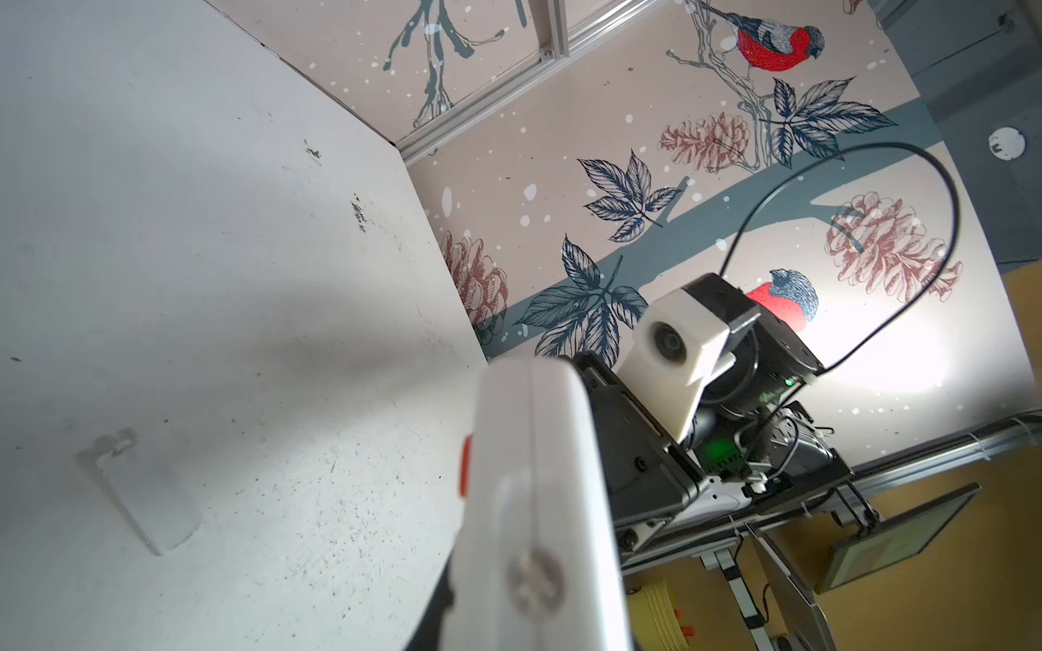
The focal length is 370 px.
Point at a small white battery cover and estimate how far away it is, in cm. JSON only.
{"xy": [141, 495], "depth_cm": 19.8}
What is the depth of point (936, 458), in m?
0.68
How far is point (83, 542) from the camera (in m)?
0.17
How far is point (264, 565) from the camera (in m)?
0.24
